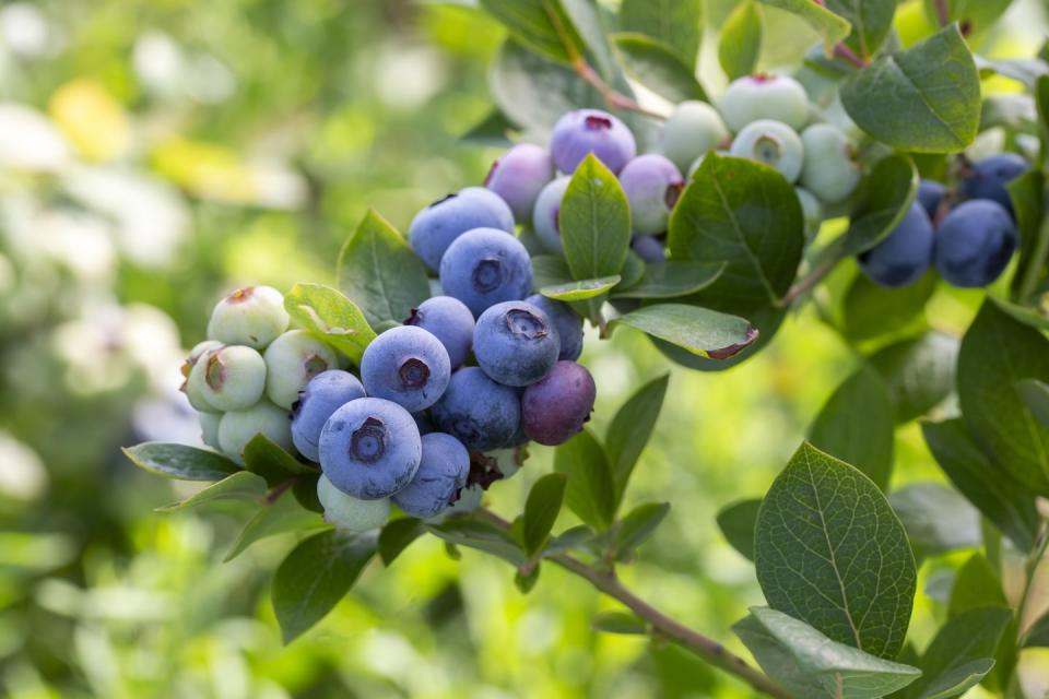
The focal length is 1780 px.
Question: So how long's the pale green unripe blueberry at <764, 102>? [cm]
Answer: About 1.6 cm.

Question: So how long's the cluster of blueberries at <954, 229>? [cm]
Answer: About 3.5 cm.

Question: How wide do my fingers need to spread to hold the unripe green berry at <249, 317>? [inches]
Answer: My estimate is 0.5 in.

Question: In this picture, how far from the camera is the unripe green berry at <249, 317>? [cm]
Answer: Somewhere near 27.9 cm.

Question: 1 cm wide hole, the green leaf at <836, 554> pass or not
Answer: no

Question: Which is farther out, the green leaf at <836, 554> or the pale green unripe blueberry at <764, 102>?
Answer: The pale green unripe blueberry.

